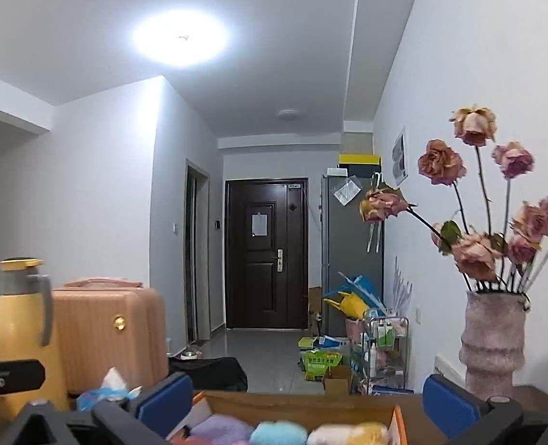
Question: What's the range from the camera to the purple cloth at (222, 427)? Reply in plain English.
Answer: Looking through the camera, the purple cloth at (222, 427) is about 47.8 centimetres away.

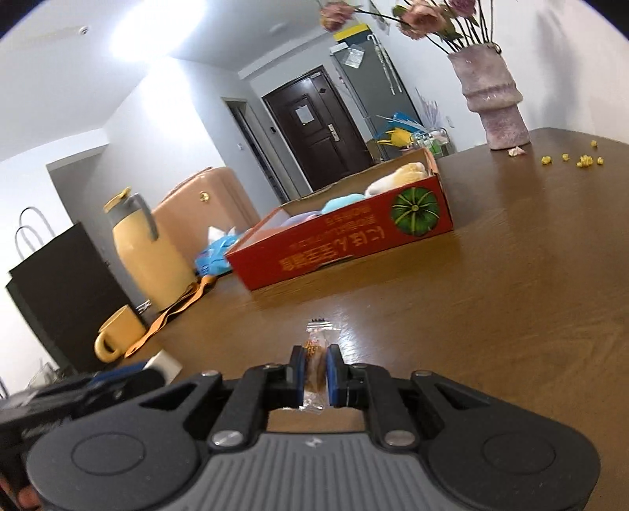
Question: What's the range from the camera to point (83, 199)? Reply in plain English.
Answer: Looking through the camera, point (83, 199) is about 316.5 centimetres away.

